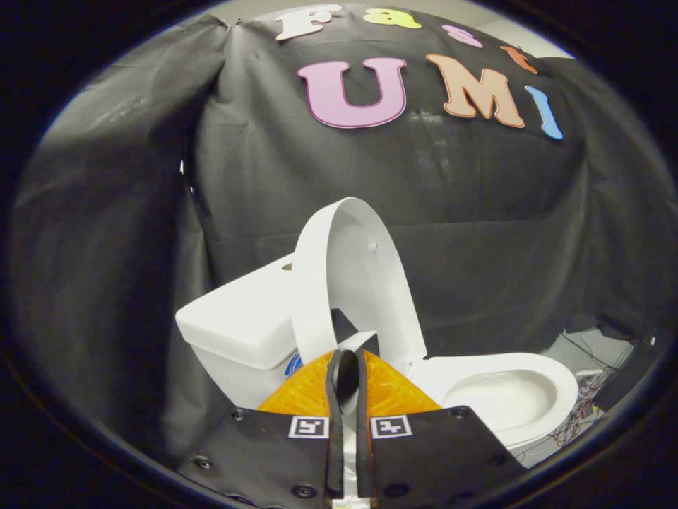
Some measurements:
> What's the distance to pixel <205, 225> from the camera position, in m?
0.552 m
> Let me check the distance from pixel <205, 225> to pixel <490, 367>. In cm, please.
78.9 cm
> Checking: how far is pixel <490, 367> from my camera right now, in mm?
347 mm
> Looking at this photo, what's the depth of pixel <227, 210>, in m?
0.568 m
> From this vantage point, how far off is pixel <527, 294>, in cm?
63.4 cm
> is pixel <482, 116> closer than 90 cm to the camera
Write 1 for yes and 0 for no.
1
